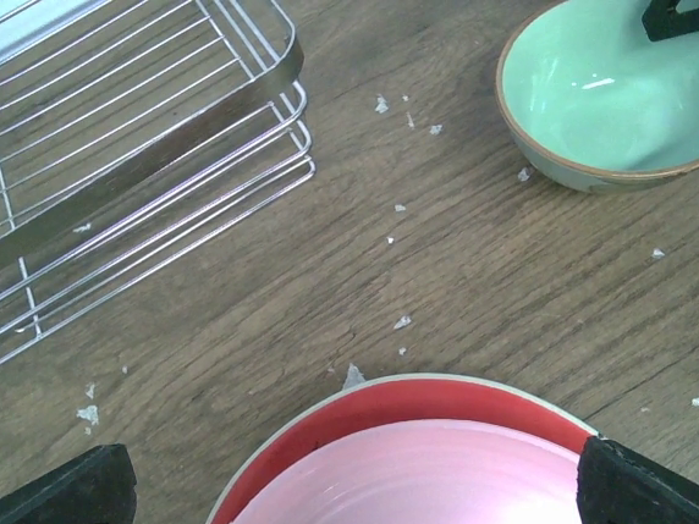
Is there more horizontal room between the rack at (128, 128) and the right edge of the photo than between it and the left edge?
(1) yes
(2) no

1

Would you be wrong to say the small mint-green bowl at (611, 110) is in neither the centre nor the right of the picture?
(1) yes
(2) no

1

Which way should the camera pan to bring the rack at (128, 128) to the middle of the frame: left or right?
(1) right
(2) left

2

